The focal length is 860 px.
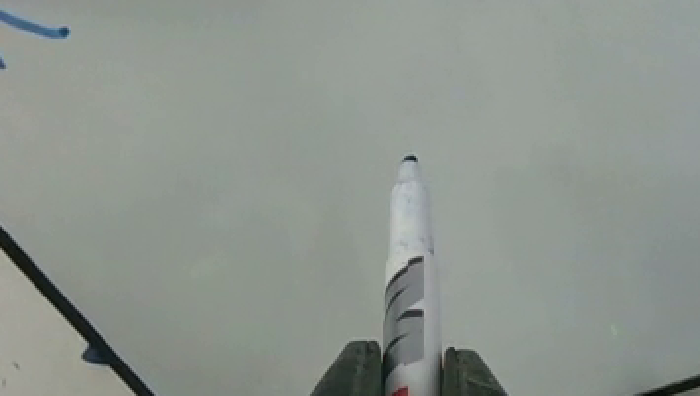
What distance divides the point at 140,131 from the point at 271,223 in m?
0.05

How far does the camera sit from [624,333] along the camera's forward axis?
311 millimetres

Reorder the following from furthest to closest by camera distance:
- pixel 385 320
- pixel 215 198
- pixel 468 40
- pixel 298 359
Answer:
pixel 298 359, pixel 215 198, pixel 468 40, pixel 385 320

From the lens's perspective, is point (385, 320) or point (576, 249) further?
point (576, 249)

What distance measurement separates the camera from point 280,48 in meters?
0.25

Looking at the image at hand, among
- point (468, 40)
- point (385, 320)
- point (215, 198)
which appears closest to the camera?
point (385, 320)

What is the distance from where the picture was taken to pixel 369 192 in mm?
281

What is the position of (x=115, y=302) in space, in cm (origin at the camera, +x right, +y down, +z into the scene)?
(-8.3, 3.8, 31.2)

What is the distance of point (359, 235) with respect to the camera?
0.953ft

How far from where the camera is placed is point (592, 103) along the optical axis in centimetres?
25.8

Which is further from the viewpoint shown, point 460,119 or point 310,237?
point 310,237

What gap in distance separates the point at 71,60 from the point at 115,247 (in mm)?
69

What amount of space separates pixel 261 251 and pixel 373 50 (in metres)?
0.08

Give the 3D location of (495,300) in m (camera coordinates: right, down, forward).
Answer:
(0.053, 0.037, 0.305)

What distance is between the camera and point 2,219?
0.29 metres

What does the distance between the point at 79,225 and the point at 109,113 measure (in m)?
0.05

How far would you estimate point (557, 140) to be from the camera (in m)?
0.27

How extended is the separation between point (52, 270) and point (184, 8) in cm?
11.1

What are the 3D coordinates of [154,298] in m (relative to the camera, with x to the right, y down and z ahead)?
(-0.069, 0.036, 0.309)

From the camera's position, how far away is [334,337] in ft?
1.04

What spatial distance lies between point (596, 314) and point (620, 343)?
18 mm

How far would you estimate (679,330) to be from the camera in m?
0.31
